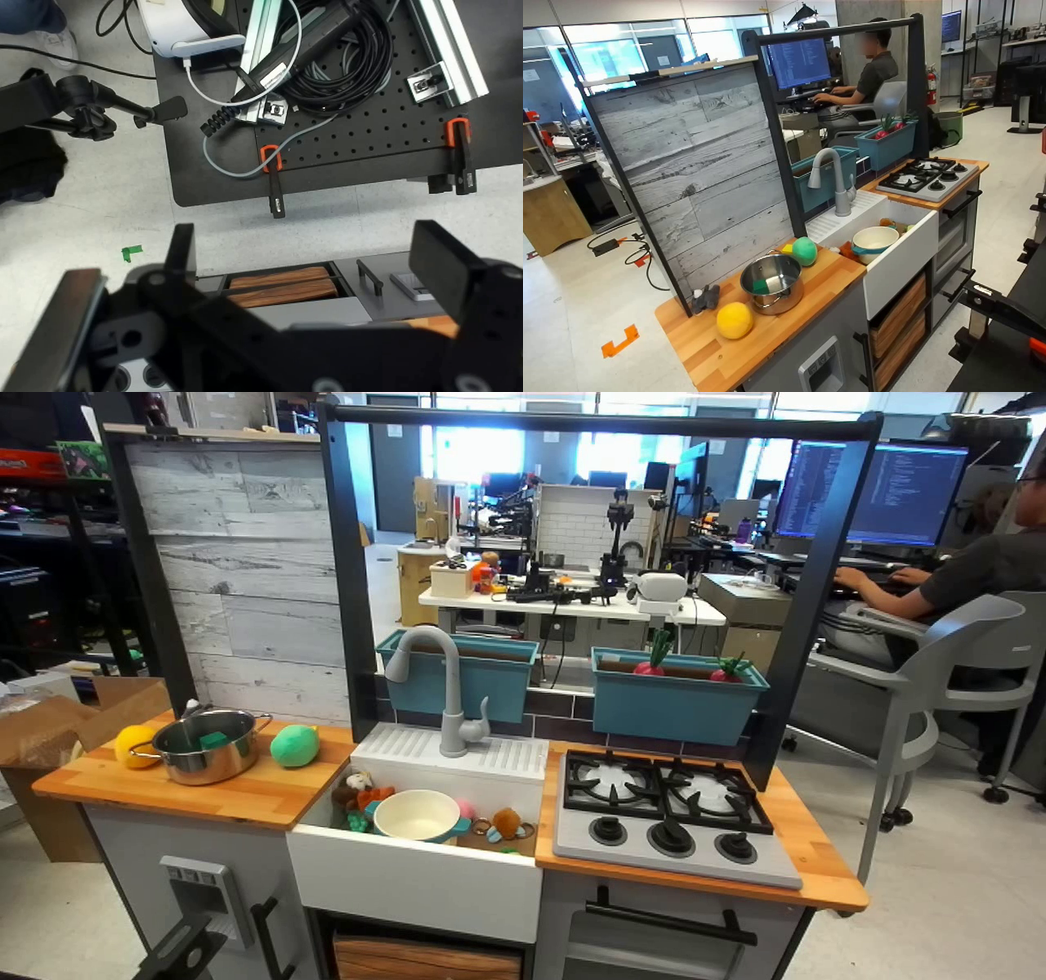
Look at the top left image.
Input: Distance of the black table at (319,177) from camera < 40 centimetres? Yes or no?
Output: No.
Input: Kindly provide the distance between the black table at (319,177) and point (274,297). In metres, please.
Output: I'd say 0.532 metres.
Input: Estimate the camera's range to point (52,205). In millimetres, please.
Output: It's roughly 1395 millimetres from the lens.
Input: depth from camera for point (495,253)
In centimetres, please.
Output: The camera is 132.2 centimetres from point (495,253).
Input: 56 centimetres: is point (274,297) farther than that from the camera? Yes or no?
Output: Yes.
